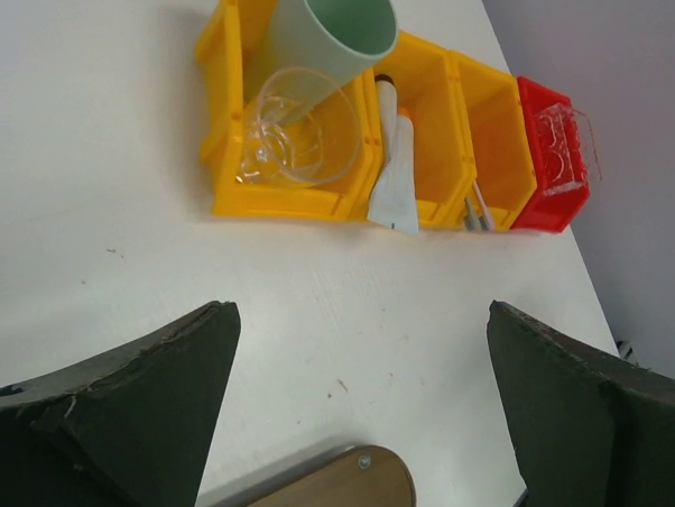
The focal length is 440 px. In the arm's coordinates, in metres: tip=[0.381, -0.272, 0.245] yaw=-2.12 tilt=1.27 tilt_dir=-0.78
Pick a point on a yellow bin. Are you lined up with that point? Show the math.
Yellow bin: at (232, 34)
Where the gripper would land if lowered vertically: (182, 357)
Error right in the picture ≈ -0.017 m (measured parallel to the ground, though from here the point appears right of the landing spot)
Error up in the picture ≈ 0.214 m
Picture right, in the arm's axes = (cos(yaw), sin(yaw)) = (cos(-2.12), sin(-2.12)) = (-0.522, -0.853)
Picture up, in the arm's axes = (-sin(yaw), cos(yaw)) = (0.853, -0.522)
Move = error right · picture right + error up · picture up = -0.017 · (-0.522, -0.853) + 0.214 · (0.853, -0.522) = (0.191, -0.097) m
Goal = tip + move = (0.381, -0.272) + (0.191, -0.097) = (0.572, -0.369) m
Distance to move = √(0.191² + (-0.097)²) = 0.214 m
Lined up (within 0.02 m)? 0.214 ≥ 0.02, so no
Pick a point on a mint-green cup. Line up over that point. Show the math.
Mint-green cup: at (315, 28)
Where the gripper would land if lowered vertically: (182, 357)
Error right in the picture ≈ 0.020 m
Error up in the picture ≈ 0.201 m
Picture right, in the arm's axes = (cos(yaw), sin(yaw)) = (cos(-2.12), sin(-2.12)) = (-0.522, -0.853)
Picture up, in the arm's axes = (-sin(yaw), cos(yaw)) = (0.853, -0.522)
Move = error right · picture right + error up · picture up = 0.020 · (-0.522, -0.853) + 0.201 · (0.853, -0.522) = (0.161, -0.122) m
Goal = tip + move = (0.381, -0.272) + (0.161, -0.122) = (0.542, -0.394) m
Distance to move = √(0.161² + (-0.122)²) = 0.202 m
Lined up already (within 0.02 m)? 0.202 ≥ 0.02, so no
